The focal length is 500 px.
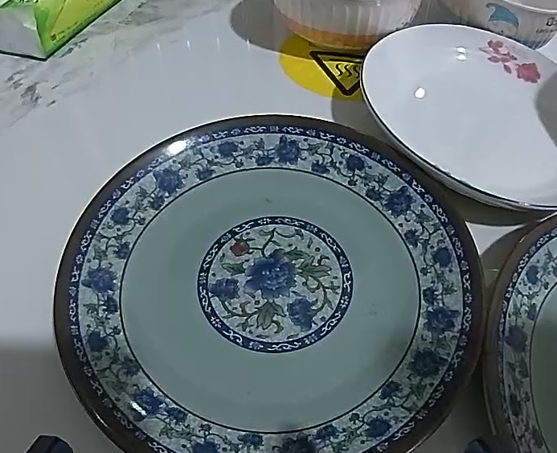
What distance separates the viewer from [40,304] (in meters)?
0.23

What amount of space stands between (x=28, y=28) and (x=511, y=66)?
37.3 cm

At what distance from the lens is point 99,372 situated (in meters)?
0.20

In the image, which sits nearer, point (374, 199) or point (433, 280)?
point (433, 280)

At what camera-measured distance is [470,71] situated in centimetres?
33.3

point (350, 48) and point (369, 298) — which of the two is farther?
point (350, 48)

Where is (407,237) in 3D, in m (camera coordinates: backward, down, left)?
(-0.242, 0.005, -0.065)

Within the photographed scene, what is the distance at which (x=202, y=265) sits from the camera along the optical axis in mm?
238

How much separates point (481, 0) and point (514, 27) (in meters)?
0.03

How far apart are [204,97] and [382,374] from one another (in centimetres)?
21.4

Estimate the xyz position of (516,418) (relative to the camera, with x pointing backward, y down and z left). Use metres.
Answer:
(-0.183, 0.079, -0.103)

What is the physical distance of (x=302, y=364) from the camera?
0.21 m

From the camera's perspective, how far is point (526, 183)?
0.28m

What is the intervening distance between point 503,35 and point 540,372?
0.823ft

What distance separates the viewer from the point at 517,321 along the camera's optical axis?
0.692 feet

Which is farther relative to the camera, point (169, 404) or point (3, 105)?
point (3, 105)

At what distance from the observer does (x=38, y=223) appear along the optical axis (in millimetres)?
265

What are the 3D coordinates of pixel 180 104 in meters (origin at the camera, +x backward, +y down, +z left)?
(-0.320, -0.083, 0.064)

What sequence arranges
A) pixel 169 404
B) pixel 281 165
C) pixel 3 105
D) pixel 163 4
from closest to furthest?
1. pixel 169 404
2. pixel 281 165
3. pixel 3 105
4. pixel 163 4

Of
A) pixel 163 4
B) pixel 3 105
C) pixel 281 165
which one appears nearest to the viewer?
pixel 281 165

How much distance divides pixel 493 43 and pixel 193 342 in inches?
11.78

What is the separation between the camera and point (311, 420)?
0.19 m

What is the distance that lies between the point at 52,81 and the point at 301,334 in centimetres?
27.9
